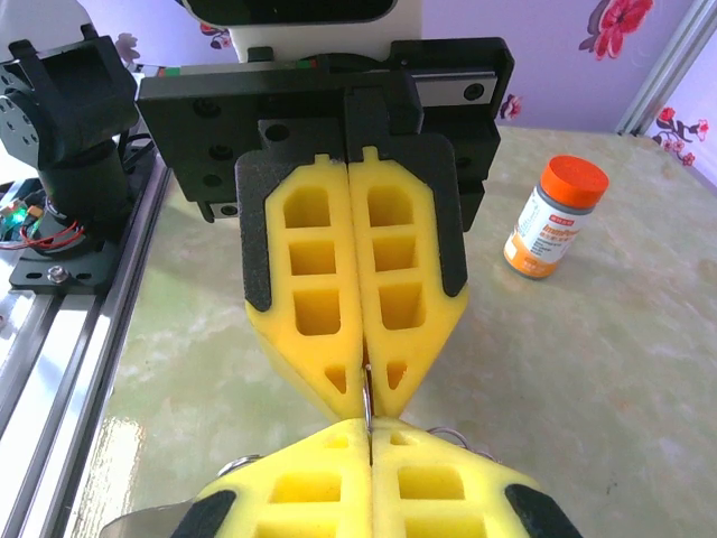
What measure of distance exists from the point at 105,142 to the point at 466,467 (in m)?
0.388

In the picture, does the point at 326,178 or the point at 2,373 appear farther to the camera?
the point at 2,373

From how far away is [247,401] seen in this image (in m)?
0.298

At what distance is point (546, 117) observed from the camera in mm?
747

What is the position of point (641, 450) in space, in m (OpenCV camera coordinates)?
(0.205, 0.132, 0.316)

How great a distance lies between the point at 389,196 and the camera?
0.106 m

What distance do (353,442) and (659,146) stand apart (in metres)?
0.799

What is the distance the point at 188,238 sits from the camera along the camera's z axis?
0.397 m

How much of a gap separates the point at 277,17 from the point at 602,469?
1.108ft

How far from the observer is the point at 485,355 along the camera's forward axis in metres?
0.355

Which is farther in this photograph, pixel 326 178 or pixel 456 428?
pixel 456 428

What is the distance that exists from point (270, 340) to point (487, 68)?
0.319 ft

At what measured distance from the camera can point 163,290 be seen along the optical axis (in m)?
0.352

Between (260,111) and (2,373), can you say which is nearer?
(260,111)

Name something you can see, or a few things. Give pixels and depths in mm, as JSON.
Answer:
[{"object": "vial", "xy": [555, 219], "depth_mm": 372}]

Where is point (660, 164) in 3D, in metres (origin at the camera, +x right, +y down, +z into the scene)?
(0.443, -0.156, 0.640)

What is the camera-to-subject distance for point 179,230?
15.82 inches

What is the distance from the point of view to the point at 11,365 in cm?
29.2
